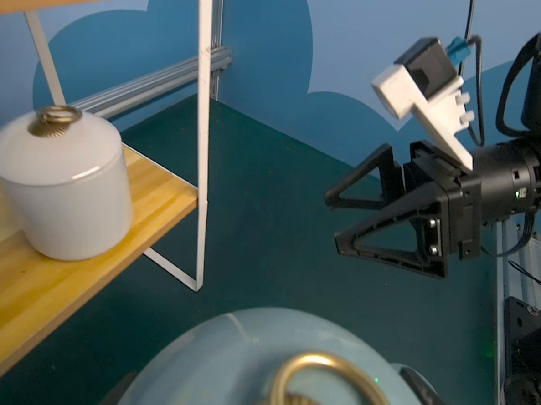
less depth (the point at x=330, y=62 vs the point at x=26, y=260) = the point at x=26, y=260
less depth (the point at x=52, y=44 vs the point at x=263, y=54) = the point at x=52, y=44
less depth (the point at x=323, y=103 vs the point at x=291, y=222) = the point at x=291, y=222
